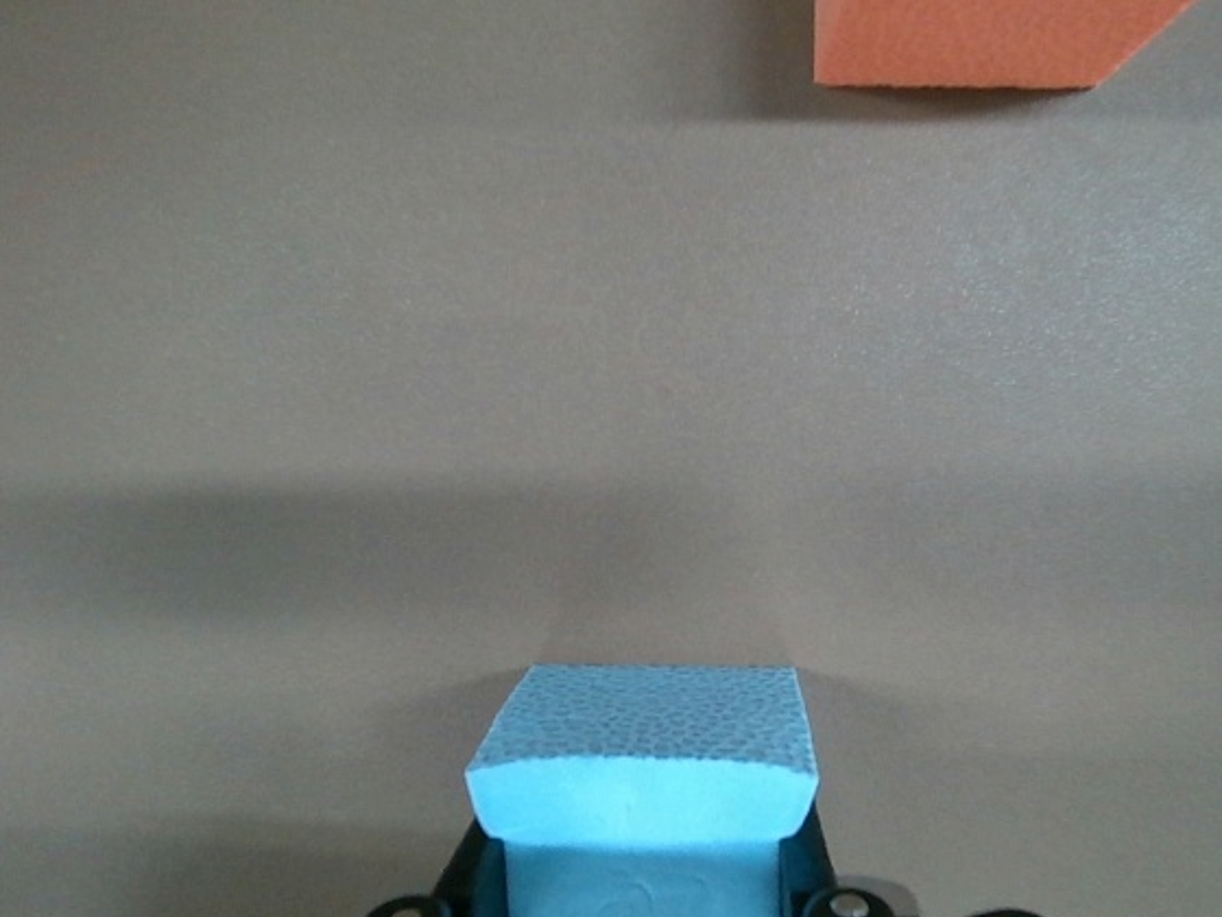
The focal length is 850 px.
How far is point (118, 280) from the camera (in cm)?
18.3
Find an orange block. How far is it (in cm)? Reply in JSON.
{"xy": [869, 42], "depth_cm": 15.5}
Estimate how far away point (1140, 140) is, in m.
0.177
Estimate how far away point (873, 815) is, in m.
0.198
